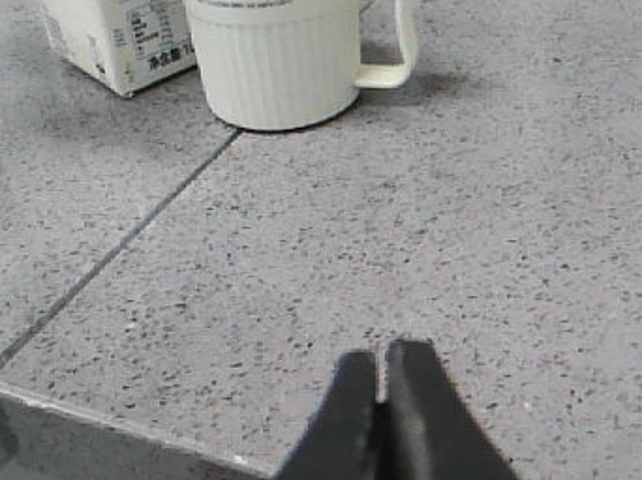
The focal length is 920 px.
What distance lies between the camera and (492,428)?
10.87 inches

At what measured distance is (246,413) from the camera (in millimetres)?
293

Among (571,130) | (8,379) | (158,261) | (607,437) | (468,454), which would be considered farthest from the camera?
(571,130)

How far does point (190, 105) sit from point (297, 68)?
76mm

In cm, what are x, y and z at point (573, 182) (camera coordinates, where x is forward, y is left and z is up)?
(36.9, -10.3, 2.3)

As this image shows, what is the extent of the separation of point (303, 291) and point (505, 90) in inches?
6.47

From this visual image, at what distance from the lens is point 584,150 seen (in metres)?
0.39

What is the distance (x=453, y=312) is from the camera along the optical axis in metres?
0.32

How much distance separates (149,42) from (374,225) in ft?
0.57

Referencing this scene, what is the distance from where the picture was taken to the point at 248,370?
30.7cm

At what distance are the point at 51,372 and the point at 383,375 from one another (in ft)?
0.42

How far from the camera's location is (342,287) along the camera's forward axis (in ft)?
1.10

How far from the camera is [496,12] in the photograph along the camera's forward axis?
0.51m

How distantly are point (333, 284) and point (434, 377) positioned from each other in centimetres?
23.1

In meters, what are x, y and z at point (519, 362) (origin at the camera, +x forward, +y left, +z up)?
(0.295, -0.063, -0.039)

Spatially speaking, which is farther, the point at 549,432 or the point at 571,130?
the point at 571,130

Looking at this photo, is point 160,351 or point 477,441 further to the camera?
point 160,351

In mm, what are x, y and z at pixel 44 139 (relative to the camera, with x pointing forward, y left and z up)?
(445, 130, 48)

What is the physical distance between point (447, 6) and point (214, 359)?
290mm

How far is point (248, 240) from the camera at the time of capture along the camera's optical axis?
0.36 metres

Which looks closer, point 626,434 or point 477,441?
point 477,441

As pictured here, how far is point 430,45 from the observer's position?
0.48 meters

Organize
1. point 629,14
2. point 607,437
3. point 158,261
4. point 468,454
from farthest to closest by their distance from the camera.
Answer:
point 629,14 > point 158,261 > point 607,437 > point 468,454
